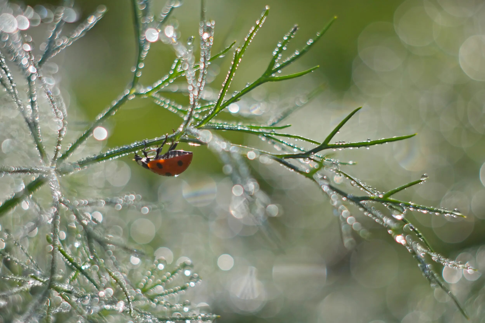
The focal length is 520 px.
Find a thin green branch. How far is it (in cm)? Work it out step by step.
Position in the image: (119, 153)
Endpoints: (0, 206), (203, 143)
Span in pixels = sqrt((203 - 0)^2 + (206 - 143)^2) = 213 px
Real span ≈ 2.2 cm
Distance = focal length * real span / span in pixels = 520 * 2.2 / 213 = 5.4 cm
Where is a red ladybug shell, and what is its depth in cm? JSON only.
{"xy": [171, 163], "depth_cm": 7.0}
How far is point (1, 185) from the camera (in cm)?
7.9
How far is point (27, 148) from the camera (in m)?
0.079
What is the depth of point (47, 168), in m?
0.057
